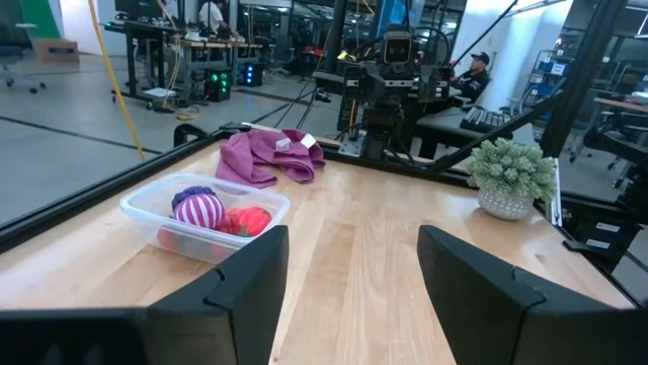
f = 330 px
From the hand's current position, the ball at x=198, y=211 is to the left.
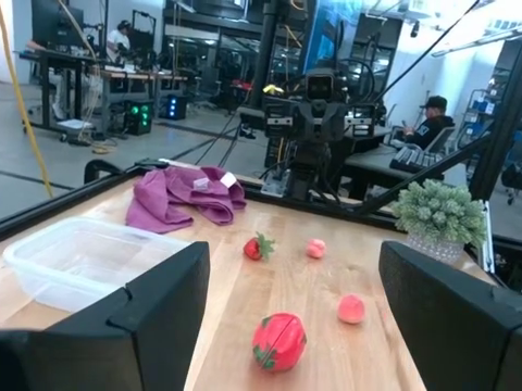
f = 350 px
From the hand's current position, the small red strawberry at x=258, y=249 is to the left.
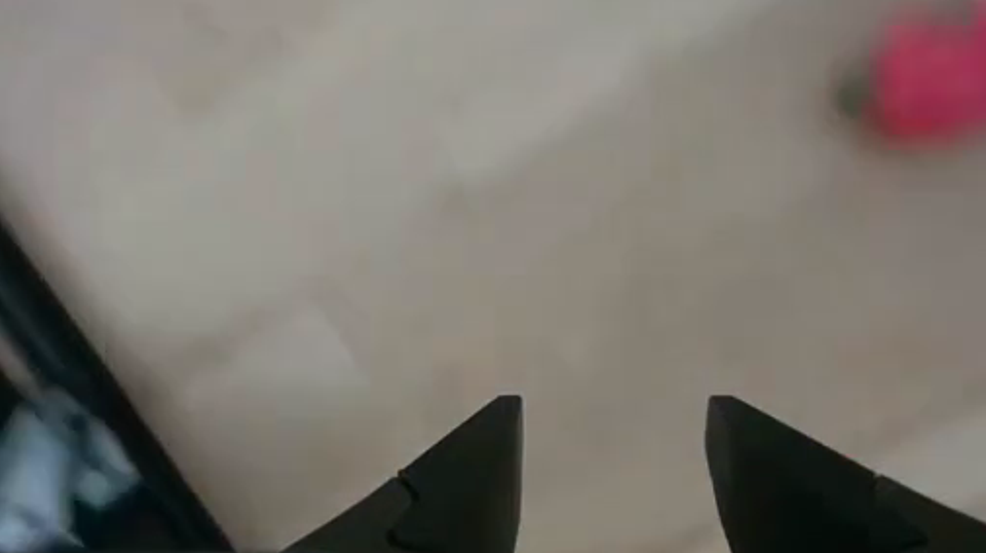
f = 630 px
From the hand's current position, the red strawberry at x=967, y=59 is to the right.
